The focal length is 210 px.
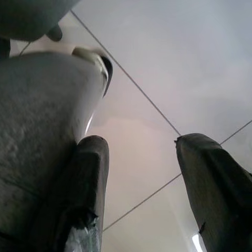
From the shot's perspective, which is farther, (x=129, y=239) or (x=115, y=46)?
(x=129, y=239)

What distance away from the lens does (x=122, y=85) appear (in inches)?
23.09

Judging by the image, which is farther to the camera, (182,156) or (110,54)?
(110,54)

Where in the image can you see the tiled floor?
(177,68)

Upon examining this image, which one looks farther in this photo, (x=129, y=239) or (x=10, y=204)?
(x=129, y=239)

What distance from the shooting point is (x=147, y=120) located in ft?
2.040

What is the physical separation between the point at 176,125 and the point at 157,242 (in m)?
0.463

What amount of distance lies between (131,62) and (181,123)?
0.747ft

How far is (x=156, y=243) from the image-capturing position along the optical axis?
2.620 ft

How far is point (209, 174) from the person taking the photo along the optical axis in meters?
0.071

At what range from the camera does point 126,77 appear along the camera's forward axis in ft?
1.894

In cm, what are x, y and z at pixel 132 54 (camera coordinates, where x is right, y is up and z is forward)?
(1.6, 18.3, 54.7)

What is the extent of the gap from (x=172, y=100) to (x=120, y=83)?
6.06 inches

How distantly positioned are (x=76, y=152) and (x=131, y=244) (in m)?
0.835

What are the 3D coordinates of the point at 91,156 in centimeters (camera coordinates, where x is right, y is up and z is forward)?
(-1.2, -1.1, 7.5)

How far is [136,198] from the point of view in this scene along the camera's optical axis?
0.713 metres

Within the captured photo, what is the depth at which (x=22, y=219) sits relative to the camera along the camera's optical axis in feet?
0.246

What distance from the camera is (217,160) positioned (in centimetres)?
7.2
